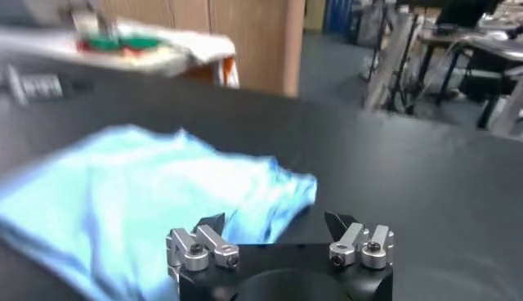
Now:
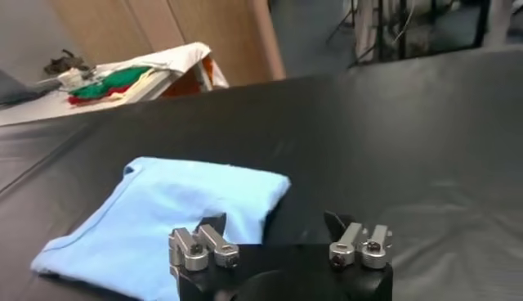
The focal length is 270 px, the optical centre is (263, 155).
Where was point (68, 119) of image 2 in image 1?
[71, 66]
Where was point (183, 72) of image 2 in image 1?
[203, 62]
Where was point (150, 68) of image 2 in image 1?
[171, 43]
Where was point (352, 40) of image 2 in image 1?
[363, 93]
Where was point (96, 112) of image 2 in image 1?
[104, 69]
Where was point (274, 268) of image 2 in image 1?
on the gripper
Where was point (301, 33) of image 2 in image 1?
[318, 71]
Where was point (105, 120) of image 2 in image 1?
[110, 78]
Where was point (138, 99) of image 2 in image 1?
[151, 70]
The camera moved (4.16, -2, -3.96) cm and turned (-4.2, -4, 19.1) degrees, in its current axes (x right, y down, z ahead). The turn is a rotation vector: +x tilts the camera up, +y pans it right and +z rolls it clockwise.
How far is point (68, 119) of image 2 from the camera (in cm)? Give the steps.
Same point in image 1: (71, 66)
Lens distortion: small
Without the rotation = (71, 66) rotated by (4.2, 4, -19.1) degrees = (74, 112)
Shift in y = 112 − 119 = -7 px, too small to triangulate
Depth ≈ 82.9 cm
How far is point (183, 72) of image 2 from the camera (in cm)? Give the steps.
Same point in image 1: (203, 62)
Lens distortion: small
Without the rotation = (203, 62) rotated by (4.2, 4, -19.1) degrees = (190, 64)
Shift in y = 64 − 72 = -8 px, too small to triangulate
Depth ≈ 101.9 cm
